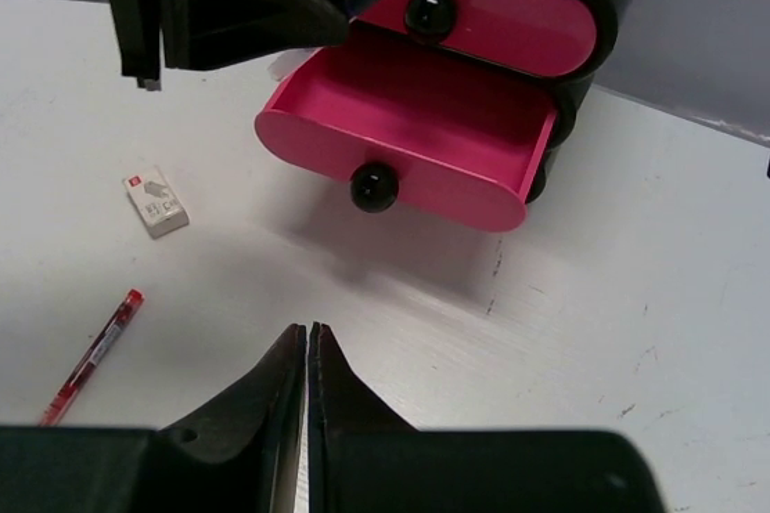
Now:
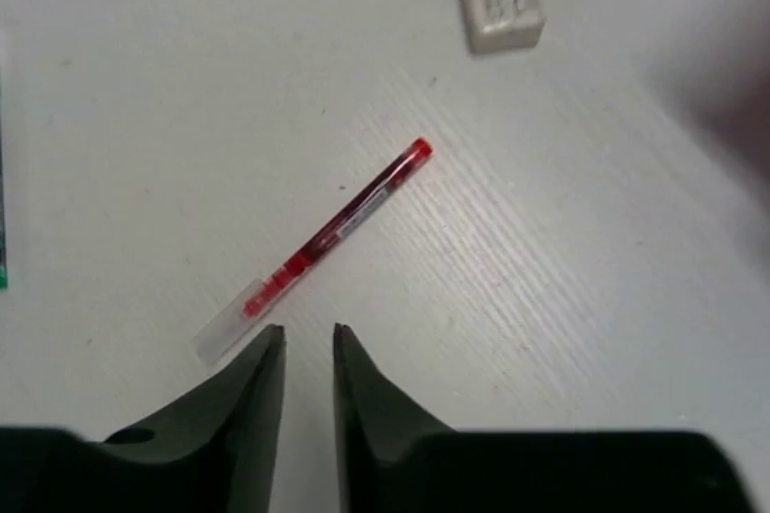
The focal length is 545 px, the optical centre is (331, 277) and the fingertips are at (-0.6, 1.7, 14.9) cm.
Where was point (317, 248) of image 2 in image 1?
[79, 374]
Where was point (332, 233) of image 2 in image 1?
[87, 362]
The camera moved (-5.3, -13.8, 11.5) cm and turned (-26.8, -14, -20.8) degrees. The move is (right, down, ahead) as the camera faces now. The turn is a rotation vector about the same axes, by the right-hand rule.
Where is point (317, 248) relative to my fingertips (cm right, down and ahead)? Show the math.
Same point in image 1: (79, 374)
Lens distortion: small
With the camera's turn undone = (79, 374) rotated by (26.8, 14, 20.8) degrees = (245, 48)
Disparity in y = 48 - 248 = -200 px
Pixels from centre = 48 - 277 = -229 px
Depth = (focal length · move down - pixels from centre · move ahead) / disparity = (545 · (-13.8) - (-229) · 11.5) / (-200) = (-7521 - (-2633.5)) / (-200) = -4887.5 / (-200) = 24.4 cm
Right of the camera = (x - centre x) · depth / focal length = (317 - 331) · 24.4 / 545 = -0.6 cm
Down from the camera = (y - centre y) · depth / focal length = (248 - 277) · 24.4 / 545 = -1.3 cm
Offset = (right, down, depth) - fingertips = (-0.6, -1.3, 24.4) - (-0.6, 1.7, 14.9) = (0.0, -3.0, 9.5) cm
Between the fingers? no
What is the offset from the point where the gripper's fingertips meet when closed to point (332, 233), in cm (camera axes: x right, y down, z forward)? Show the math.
Same point in image 1: (87, 362)
Lens distortion: small
With the camera's turn undone = (87, 362) rotated by (26.8, 14, 20.8) degrees = (255, 38)
Disparity in y = 38 - 233 = -195 px
Pixels from centre = 38 - 277 = -239 px
Depth = (focal length · move down - pixels from centre · move ahead) / disparity = (545 · (-13.8) - (-239) · 11.5) / (-195) = (-7521 - (-2748.5)) / (-195) = -4772.5 / (-195) = 24.5 cm
Right of the camera = (x - centre x) · depth / focal length = (332 - 331) · 24.5 / 545 = 0.0 cm
Down from the camera = (y - centre y) · depth / focal length = (233 - 277) · 24.5 / 545 = -2.0 cm
Offset = (right, down, depth) - fingertips = (0.0, -2.0, 24.5) - (-0.6, 1.7, 14.9) = (0.6, -3.7, 9.6) cm
Between the fingers? no
